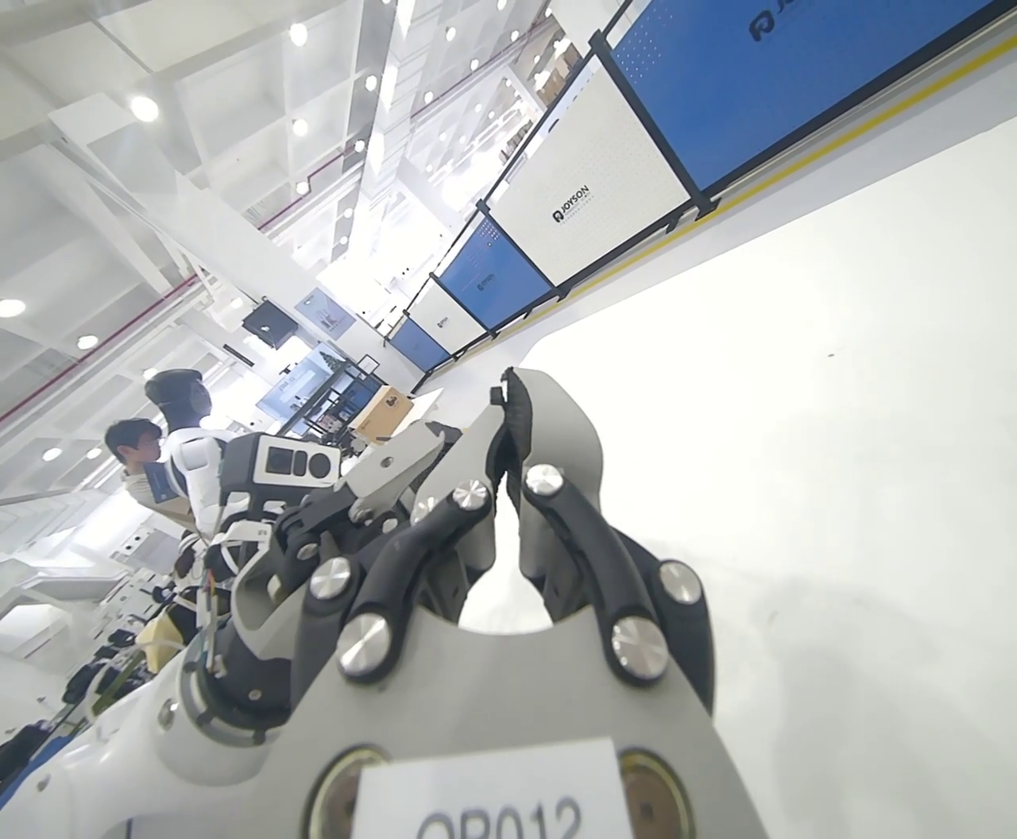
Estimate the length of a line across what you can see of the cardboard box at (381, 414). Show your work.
True span ≈ 25.3 cm
Endpoints: (365, 437), (399, 392)
Span in the image = √((399 - 365)² + (437 - 392)²) = 56 px
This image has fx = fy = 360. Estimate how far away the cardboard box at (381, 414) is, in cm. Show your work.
Distance from the camera = focal length · true span / span in the image = 360 · 25.3 / 56 = 162.6 cm
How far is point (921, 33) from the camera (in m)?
1.24
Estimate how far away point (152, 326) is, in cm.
388.9
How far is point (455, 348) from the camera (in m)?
4.18
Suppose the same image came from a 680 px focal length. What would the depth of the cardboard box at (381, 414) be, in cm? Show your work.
Distance from the camera = focal length · true span / span in the image = 680 · 25.3 / 56 = 307.2 cm
